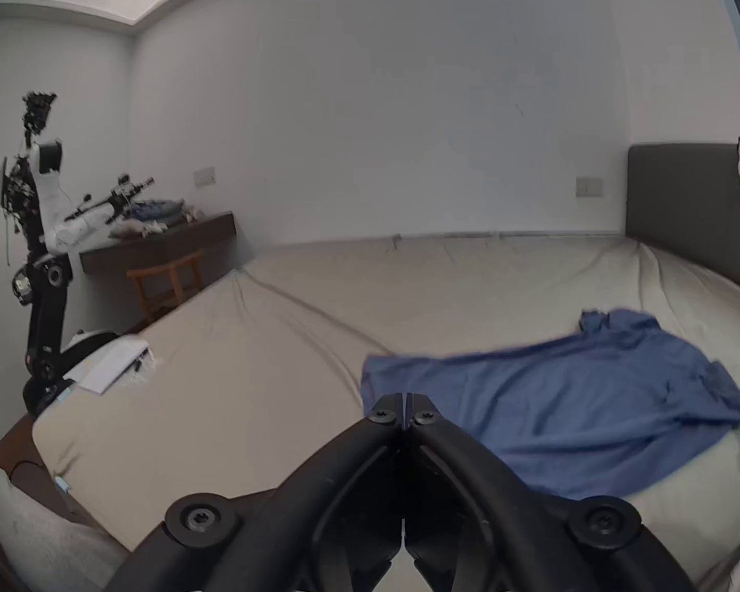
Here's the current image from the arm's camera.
Distance of the point at (367, 124) from the lens?
A: 1.28 m B: 0.65 m
-> A
Is the point at (392, 120) or is the point at (554, 246) the farther one from the camera?
A: the point at (392, 120) B: the point at (554, 246)
-> A
Tell me: the point at (568, 167) or the point at (222, 207), which is nearer the camera?
A: the point at (222, 207) B: the point at (568, 167)
-> B
Give the depth of the point at (497, 142) relative to the camera.
A: 1.20 m B: 0.60 m C: 0.30 m
-> A
What's the depth of the point at (521, 165) in this frame?
A: 1.22 m B: 5.34 m C: 1.99 m D: 3.26 m
-> A
